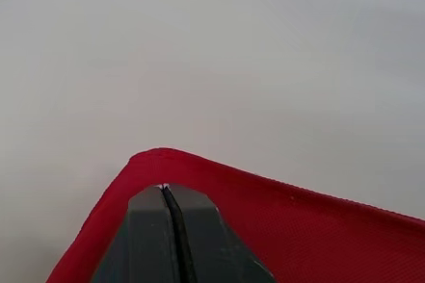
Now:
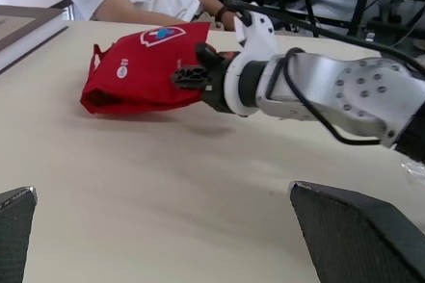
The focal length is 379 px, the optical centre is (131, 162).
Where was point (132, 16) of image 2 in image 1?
out of view
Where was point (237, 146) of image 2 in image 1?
out of view
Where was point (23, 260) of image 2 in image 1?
on the gripper
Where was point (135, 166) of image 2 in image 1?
hidden
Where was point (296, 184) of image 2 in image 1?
on the gripper
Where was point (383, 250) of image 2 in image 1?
on the gripper
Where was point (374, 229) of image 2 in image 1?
on the gripper
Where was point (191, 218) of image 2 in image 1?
out of view
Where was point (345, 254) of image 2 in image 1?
on the gripper
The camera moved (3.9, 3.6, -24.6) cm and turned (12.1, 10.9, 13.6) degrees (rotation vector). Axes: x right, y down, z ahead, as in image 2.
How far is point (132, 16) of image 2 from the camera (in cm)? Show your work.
Same point in image 1: out of view, so can't triangulate
Depth by eye ~ 98.2 cm
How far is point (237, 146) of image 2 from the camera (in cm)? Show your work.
Same point in image 1: out of view, so can't triangulate
Depth by eye ~ 41.6 cm
